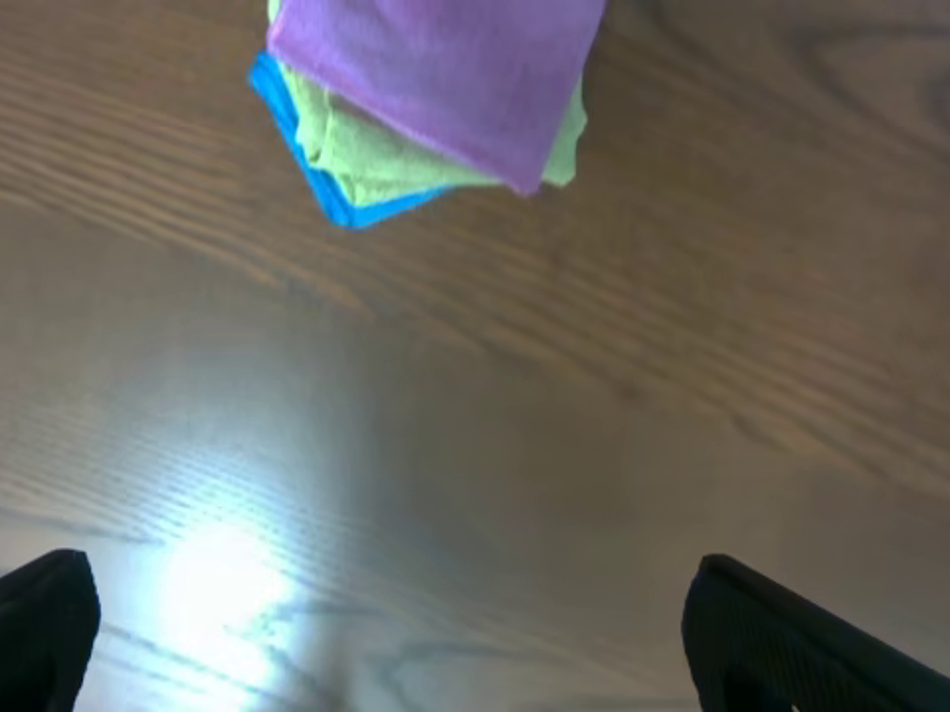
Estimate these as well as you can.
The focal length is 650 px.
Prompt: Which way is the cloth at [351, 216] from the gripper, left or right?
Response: left

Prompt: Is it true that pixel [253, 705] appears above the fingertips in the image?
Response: no

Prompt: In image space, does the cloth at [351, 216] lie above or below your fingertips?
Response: above

